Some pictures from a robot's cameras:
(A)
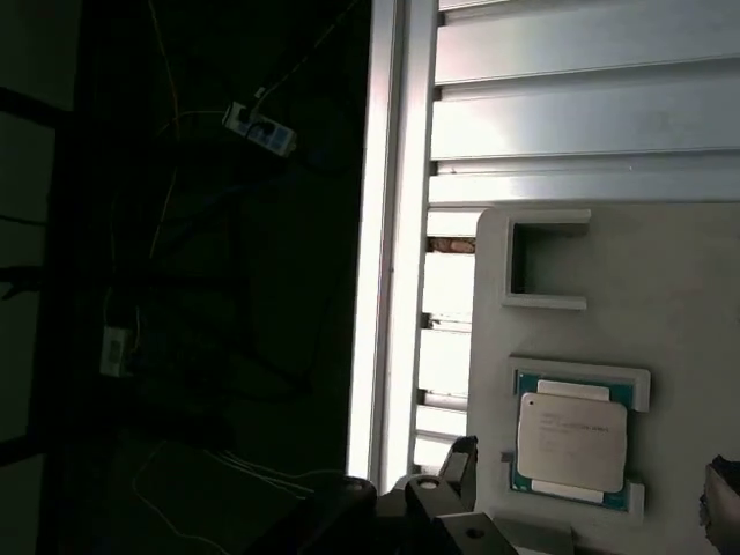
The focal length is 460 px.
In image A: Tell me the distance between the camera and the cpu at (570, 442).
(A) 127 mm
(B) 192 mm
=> B
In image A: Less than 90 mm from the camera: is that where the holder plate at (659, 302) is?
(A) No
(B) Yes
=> A
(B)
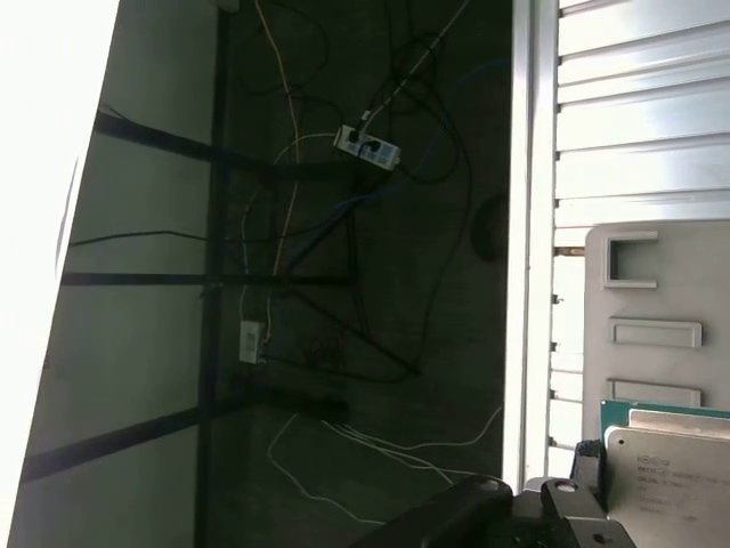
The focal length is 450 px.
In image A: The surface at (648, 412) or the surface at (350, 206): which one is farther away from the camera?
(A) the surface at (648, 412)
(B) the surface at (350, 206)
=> B
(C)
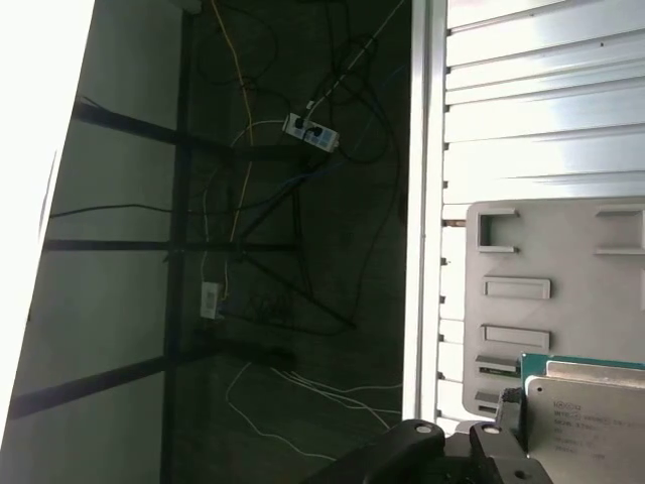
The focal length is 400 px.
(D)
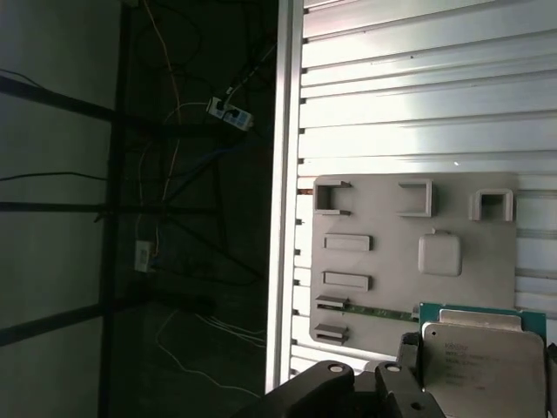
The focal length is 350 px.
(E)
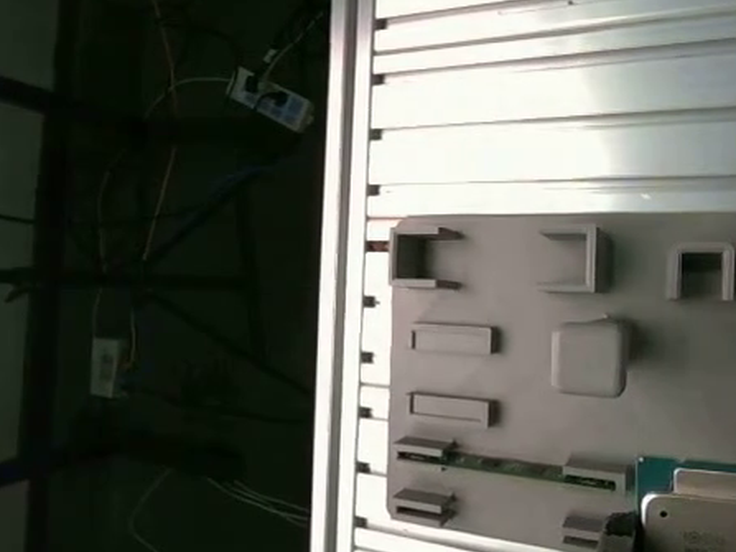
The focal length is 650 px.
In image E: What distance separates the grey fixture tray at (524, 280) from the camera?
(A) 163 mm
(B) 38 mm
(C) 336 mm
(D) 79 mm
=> C
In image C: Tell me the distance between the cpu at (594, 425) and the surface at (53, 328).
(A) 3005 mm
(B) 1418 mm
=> B
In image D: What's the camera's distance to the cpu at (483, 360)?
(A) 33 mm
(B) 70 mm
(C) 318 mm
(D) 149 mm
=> D
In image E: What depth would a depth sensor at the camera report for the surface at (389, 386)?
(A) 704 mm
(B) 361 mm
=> B
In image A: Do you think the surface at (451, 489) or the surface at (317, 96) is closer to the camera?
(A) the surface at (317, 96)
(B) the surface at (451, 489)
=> B
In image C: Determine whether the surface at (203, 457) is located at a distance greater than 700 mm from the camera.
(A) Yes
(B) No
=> A
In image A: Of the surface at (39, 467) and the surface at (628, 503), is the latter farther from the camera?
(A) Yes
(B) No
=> B
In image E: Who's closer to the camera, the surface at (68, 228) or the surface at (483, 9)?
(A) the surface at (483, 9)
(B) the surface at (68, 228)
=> A
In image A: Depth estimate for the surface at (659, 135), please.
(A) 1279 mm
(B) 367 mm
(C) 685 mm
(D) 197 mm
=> D
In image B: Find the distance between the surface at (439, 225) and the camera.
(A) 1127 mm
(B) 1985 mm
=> A
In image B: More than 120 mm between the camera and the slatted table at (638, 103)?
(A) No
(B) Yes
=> B
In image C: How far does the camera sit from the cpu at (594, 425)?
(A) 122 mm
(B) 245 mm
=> A
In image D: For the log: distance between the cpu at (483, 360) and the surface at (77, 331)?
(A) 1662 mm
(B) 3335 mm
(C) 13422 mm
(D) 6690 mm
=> A
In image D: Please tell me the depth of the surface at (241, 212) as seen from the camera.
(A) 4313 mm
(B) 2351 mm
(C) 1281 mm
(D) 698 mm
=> C
